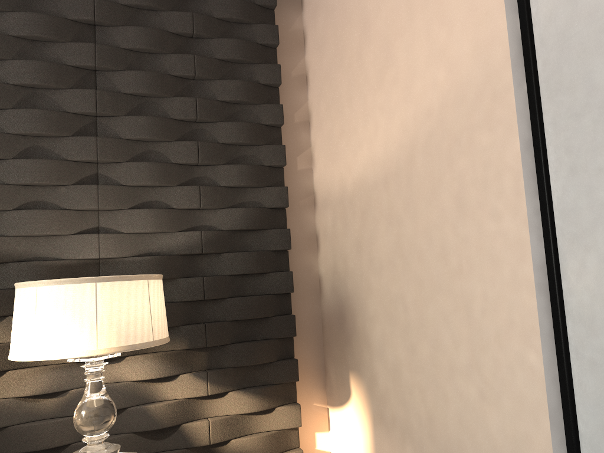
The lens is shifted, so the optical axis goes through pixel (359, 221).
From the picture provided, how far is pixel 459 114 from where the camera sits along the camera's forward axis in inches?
57.4

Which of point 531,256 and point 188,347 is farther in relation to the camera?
point 188,347

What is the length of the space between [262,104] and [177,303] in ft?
3.24

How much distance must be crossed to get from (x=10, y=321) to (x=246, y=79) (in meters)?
1.40

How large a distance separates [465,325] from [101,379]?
117 centimetres

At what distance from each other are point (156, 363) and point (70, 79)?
1211 millimetres

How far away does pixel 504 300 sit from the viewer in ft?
4.27

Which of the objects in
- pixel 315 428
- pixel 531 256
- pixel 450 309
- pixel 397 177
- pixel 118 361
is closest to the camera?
pixel 531 256

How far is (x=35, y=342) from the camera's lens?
1480 mm

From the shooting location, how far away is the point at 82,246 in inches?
80.9

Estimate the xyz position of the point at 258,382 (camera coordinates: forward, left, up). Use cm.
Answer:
(231, 45, -72)

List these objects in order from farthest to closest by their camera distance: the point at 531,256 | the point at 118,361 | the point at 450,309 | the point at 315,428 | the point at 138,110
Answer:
1. the point at 315,428
2. the point at 138,110
3. the point at 118,361
4. the point at 450,309
5. the point at 531,256

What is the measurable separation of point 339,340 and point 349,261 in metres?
0.38

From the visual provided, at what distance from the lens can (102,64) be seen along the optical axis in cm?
217

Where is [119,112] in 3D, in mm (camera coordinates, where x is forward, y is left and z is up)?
(2181, 1007, 456)

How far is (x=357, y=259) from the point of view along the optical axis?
2.12 m

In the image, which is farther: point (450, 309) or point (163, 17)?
point (163, 17)

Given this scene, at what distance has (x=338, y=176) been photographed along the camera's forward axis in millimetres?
2287

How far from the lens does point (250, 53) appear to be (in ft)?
8.04

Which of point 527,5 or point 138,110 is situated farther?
point 138,110

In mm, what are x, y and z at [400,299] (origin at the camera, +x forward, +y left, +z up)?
(1795, -142, -272)

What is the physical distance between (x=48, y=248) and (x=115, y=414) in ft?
2.49

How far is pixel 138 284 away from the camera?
63.7 inches
